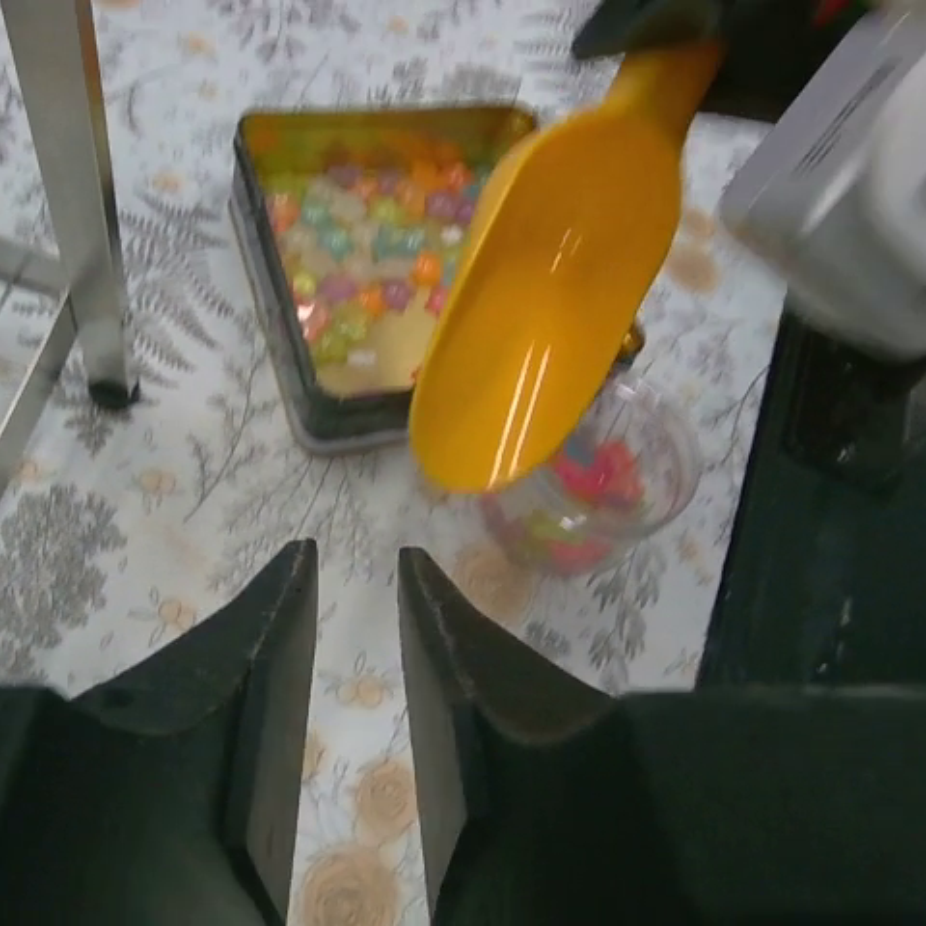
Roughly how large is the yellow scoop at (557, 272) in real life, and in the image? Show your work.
Physical span ≈ 13.6 cm
Edges: (482, 489), (633, 55)
Apparent span = √((633 - 482)² + (489 - 55)²) = 460 px
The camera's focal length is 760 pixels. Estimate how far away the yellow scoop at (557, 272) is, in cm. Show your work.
Distance = focal length · physical span / apparent span = 760 · 13.6 / 460 = 22.5 cm
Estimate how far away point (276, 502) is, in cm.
35.0
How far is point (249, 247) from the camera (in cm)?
38.3
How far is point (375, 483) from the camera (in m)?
0.365
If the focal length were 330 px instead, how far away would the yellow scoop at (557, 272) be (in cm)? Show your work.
Distance = focal length · physical span / apparent span = 330 · 13.6 / 460 = 9.8 cm
